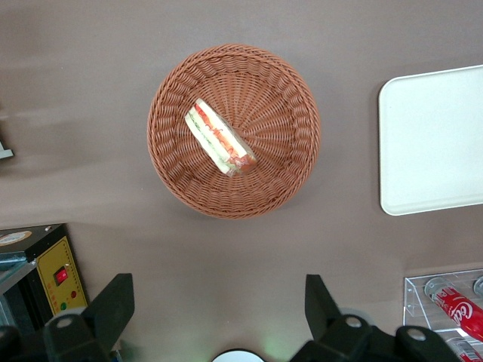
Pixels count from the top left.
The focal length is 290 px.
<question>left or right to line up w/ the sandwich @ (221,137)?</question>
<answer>left</answer>
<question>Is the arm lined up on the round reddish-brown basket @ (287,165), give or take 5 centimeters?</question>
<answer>nope</answer>
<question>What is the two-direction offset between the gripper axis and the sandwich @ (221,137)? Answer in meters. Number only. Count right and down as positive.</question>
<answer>[-0.020, -0.076]</answer>
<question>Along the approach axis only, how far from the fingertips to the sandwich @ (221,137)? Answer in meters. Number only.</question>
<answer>0.303</answer>
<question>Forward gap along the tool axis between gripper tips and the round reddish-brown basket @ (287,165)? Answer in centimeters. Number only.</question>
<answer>38.8</answer>
